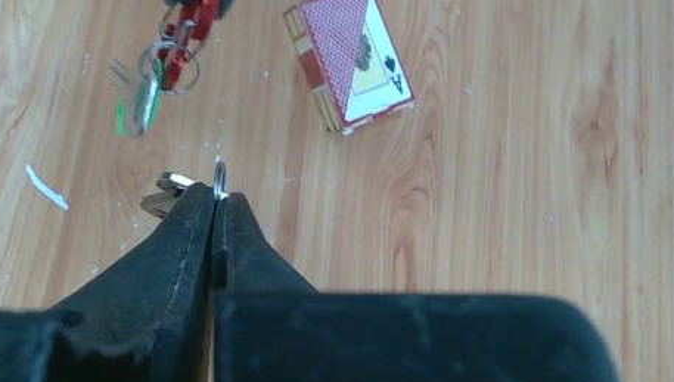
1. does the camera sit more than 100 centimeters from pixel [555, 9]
No.
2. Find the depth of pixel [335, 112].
42.6 centimeters.
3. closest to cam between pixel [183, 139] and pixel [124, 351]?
Pixel [124, 351].
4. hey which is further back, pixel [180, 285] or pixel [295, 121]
Pixel [295, 121].
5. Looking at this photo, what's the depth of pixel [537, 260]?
53.3 centimeters.
